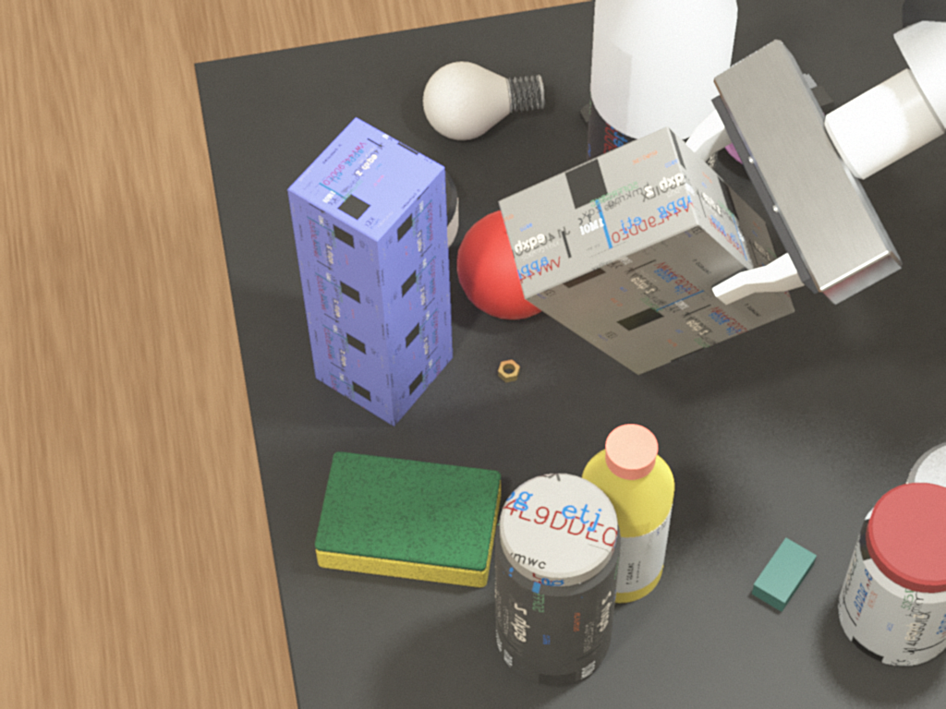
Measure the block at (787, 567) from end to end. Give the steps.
True span ~ 4.3 cm
Edge pixels: (765, 601), (801, 548)
Span in pixels = sqrt((801 - 765)**2 + (601 - 548)**2) = 64 px
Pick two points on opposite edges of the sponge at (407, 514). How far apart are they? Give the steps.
True span ~ 7.6 cm
Edge pixels: (400, 576), (415, 460)
Span in pixels = sqrt((415 - 400)**2 + (576 - 460)**2) = 117 px
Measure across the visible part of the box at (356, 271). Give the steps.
True span ~ 9.6 cm
Edge pixels: (300, 274), (448, 268)
Span in pixels = sqrt((448 - 300)**2 + (274 - 268)**2) = 148 px
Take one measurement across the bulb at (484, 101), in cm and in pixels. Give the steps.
True span ~ 8.8 cm
Edge pixels: (423, 101), (543, 101)
Span in pixels = 543 - 423 = 120 px
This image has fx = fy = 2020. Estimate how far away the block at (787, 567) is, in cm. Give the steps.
Depth = focal length * true span / span in pixels = 2020 * 4.3 / 64 = 135.7 cm
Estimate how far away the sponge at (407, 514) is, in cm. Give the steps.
Depth = focal length * true span / span in pixels = 2020 * 7.6 / 117 = 131.2 cm
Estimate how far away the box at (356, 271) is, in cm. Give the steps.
Depth = focal length * true span / span in pixels = 2020 * 9.6 / 148 = 131.0 cm
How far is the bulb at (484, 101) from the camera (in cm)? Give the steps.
Depth = focal length * true span / span in pixels = 2020 * 8.8 / 120 = 148.1 cm
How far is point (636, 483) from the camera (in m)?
1.188
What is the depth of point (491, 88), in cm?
146.2
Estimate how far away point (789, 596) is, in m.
1.281
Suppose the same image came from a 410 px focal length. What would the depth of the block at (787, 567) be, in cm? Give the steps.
Depth = focal length * true span / span in pixels = 410 * 4.3 / 64 = 27.5 cm
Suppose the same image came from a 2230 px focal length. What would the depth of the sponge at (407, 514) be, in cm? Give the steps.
Depth = focal length * true span / span in pixels = 2230 * 7.6 / 117 = 144.9 cm
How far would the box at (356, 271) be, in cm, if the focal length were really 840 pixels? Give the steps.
Depth = focal length * true span / span in pixels = 840 * 9.6 / 148 = 54.5 cm
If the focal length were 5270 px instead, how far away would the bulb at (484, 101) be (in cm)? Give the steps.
Depth = focal length * true span / span in pixels = 5270 * 8.8 / 120 = 386.5 cm
